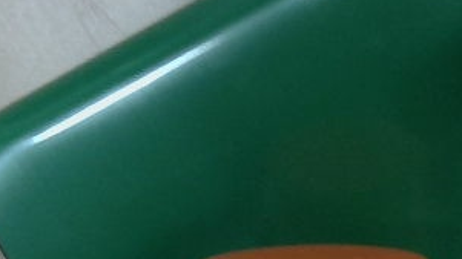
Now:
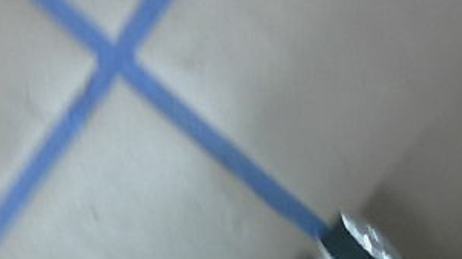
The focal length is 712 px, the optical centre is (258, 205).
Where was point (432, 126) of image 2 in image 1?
out of view
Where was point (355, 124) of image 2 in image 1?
out of view
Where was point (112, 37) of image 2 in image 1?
out of view
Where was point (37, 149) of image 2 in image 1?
out of view
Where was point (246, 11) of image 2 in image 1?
out of view
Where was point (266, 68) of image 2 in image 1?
out of view
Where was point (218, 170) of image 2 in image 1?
out of view
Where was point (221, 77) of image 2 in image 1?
out of view
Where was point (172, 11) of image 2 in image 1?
out of view
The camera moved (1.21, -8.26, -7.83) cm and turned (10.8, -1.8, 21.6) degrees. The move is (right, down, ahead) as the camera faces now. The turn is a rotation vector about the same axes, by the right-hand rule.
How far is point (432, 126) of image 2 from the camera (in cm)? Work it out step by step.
Same point in image 1: out of view, so can't triangulate
Depth by eye ≈ 28.8 cm
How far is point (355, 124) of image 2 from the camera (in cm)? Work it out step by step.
Same point in image 1: out of view, so can't triangulate
Depth by eye ≈ 29.1 cm
